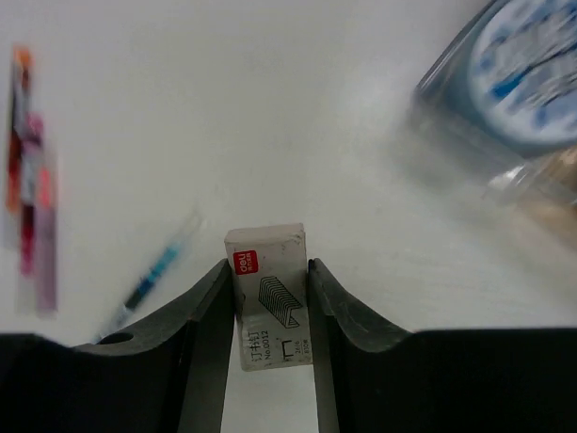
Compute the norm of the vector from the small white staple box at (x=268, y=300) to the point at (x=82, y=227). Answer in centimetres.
approximately 18.5 centimetres
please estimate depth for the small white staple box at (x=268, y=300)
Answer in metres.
approximately 0.137 metres
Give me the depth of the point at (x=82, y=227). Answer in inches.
approximately 10.2 inches
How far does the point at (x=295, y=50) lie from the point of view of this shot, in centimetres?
approximately 23.0 centimetres
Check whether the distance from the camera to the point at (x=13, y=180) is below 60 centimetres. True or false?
true
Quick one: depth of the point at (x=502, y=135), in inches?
approximately 5.7 inches
